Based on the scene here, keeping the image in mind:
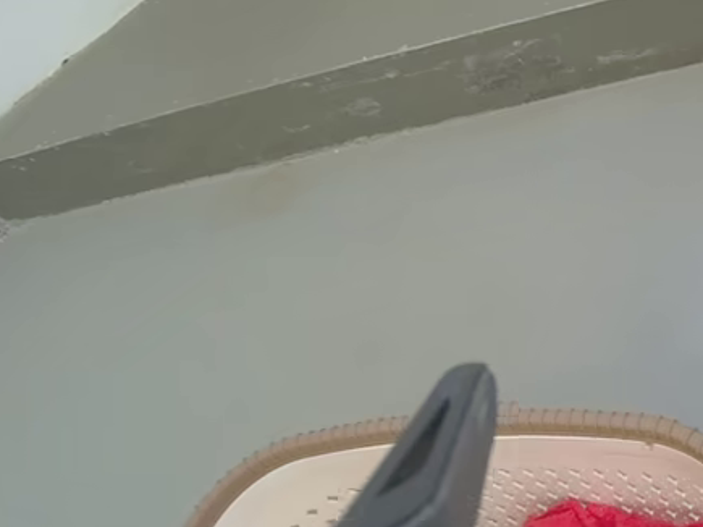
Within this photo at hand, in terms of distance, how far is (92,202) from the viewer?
2.840ft

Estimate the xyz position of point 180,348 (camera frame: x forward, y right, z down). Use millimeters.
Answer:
(687, -127, 68)

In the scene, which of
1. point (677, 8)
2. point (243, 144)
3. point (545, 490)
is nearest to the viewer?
point (545, 490)

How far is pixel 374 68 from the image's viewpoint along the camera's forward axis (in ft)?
2.09

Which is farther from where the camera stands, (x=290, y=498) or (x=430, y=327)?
(x=430, y=327)

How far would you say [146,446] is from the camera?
0.65m

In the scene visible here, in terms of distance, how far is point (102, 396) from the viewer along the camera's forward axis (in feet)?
2.31

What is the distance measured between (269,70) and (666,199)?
13.56 inches

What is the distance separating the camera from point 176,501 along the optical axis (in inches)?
23.59

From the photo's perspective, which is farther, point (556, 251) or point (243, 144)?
point (243, 144)

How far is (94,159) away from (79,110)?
0.149ft

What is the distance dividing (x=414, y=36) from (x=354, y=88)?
67mm

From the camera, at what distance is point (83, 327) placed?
30.29 inches

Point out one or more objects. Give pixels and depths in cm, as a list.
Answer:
- basket [282,458]: 38.9 cm

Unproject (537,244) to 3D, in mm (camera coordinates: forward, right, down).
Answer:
(542, 124, -13)

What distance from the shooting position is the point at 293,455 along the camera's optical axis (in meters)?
0.39

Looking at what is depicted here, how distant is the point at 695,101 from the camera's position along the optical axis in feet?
1.74

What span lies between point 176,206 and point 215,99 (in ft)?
0.41
